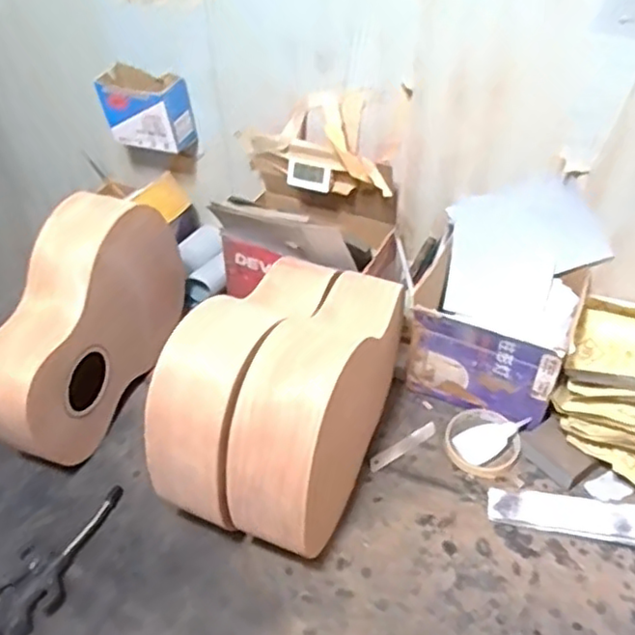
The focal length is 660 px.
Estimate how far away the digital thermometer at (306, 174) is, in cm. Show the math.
Opposite edges: (287, 170), (331, 180)
Real size: about 5.6 cm
Size in pixels = sqrt((331 - 287)^2 + (180 - 170)^2) = 45 px
Distance = focal length * real size / size in pixels = 660 * 5.6 / 45 = 82.1 cm
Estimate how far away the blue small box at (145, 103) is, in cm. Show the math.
Opposite edges: (101, 107), (191, 107)
Real size: about 12.0 cm
Size in pixels = 191 - 101 = 90 px
Distance = focal length * real size / size in pixels = 660 * 12.0 / 90 = 88.0 cm
